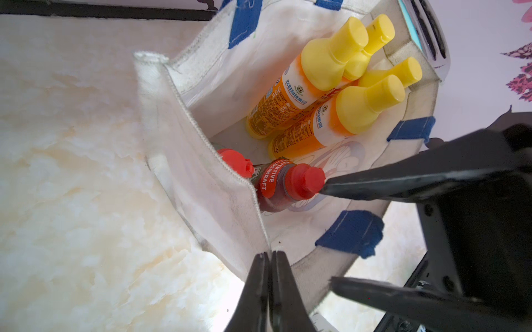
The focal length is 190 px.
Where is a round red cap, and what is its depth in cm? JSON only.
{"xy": [305, 176], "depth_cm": 15.6}
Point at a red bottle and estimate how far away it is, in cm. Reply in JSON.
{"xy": [285, 182], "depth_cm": 17.3}
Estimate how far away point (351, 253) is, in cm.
11.6
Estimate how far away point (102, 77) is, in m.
0.28
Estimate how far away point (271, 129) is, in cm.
32.3
